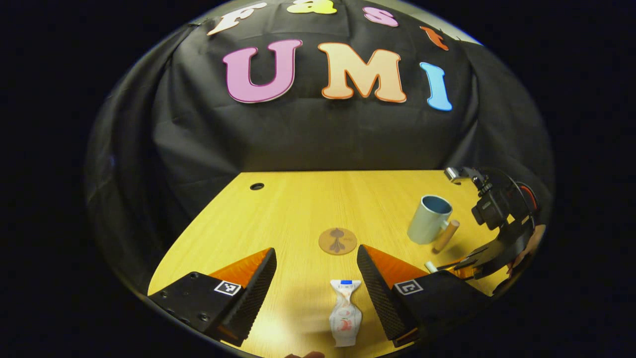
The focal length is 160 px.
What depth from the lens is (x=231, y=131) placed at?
22.61 inches

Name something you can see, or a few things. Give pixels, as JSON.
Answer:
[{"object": "crumpled white toothpaste", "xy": [344, 312]}]

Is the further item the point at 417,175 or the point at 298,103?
the point at 417,175

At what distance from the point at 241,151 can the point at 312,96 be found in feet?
1.314

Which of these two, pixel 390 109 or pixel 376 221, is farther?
pixel 390 109

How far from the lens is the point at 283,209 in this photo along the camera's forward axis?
0.456 metres

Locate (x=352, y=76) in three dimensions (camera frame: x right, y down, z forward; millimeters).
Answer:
(132, -469, 483)

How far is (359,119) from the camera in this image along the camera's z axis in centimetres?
59.0

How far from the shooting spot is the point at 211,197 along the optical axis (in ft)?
2.369

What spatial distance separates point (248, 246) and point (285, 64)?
0.682 metres

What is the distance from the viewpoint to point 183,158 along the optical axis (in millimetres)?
566

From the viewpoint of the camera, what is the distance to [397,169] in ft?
2.383

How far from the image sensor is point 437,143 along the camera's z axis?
0.631 metres

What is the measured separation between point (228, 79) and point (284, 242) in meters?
0.700

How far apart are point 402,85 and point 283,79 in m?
0.492

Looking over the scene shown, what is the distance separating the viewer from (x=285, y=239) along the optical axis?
339 millimetres

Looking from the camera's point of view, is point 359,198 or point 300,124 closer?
point 359,198

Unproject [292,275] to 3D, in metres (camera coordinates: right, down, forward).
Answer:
(-0.047, 0.193, 0.243)
